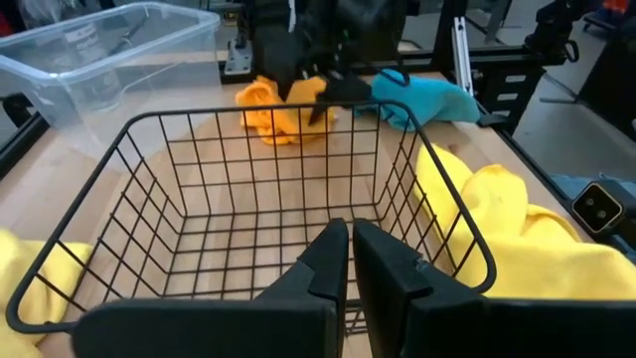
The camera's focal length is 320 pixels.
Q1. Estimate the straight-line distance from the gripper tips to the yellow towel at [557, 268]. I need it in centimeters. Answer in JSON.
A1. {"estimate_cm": 23.7}

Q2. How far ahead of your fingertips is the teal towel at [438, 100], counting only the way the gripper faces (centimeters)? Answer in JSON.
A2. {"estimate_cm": 40.4}

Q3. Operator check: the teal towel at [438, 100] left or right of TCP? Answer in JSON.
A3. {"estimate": "right"}

